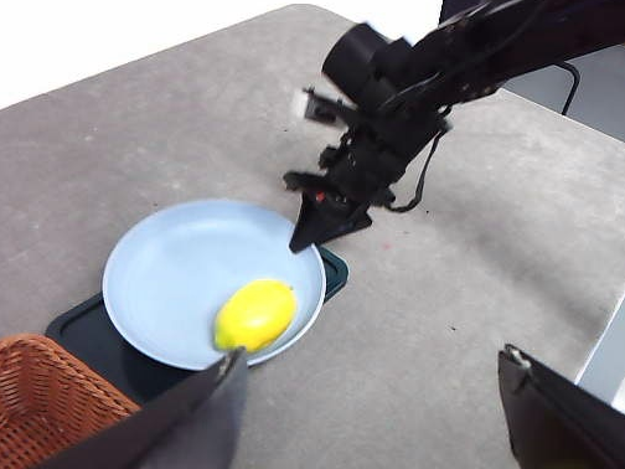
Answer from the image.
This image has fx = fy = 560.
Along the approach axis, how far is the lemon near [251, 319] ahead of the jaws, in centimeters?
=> around 33.6 cm
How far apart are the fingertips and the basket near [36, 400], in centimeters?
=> around 44.1 cm
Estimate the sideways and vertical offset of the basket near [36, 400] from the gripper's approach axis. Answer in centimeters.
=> left: 27.7 cm, then down: 20.4 cm
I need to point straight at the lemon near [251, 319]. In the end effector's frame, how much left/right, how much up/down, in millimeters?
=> left: 111 mm, then down: 162 mm
